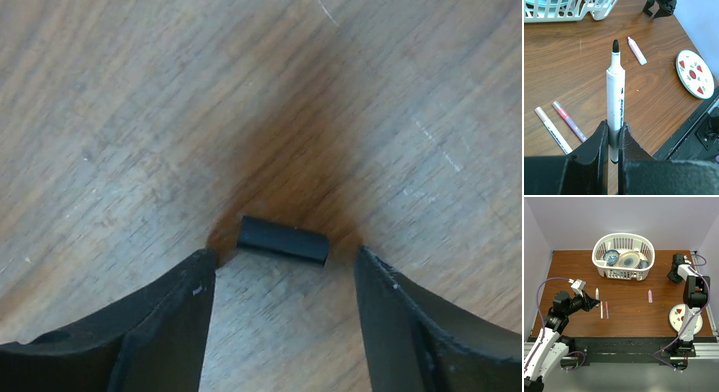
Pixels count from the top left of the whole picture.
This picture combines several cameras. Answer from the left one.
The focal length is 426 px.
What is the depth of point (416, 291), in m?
0.102
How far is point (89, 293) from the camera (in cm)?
15.7
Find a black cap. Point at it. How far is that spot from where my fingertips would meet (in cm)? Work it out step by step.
Where the fingertips would meet: pixel (282, 258), depth ≈ 14.9 cm
Black cap: pixel (282, 242), depth ≈ 14.5 cm
Ahead = object depth − fingertip depth = 14.5 − 14.9 = -0.4 cm
Right of the fingertips ≈ 0.0 cm
Down from the fingertips ≈ -0.6 cm
Distance = √(ahead² + right² + down²) = √((-0.4)² + 0.0² + (-0.6)²) = 0.7 cm
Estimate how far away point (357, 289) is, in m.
0.144
